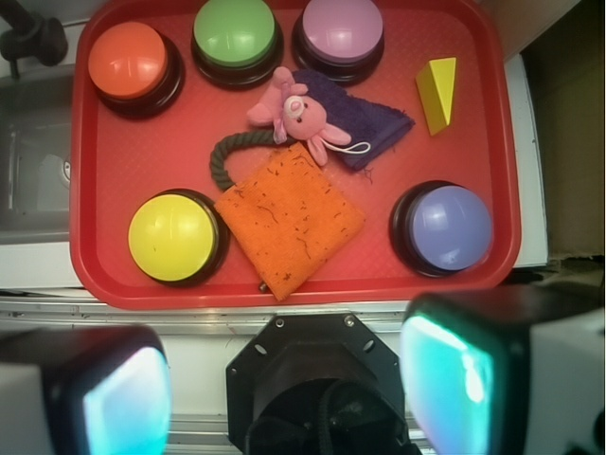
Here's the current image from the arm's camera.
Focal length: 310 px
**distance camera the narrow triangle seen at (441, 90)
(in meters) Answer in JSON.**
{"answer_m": 0.265}

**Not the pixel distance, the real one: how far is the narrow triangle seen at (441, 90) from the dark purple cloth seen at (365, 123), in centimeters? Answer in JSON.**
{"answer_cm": 7.3}

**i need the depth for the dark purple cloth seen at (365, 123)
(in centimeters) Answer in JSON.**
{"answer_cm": 27.2}

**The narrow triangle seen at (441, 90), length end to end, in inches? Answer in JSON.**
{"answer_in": 2.6}

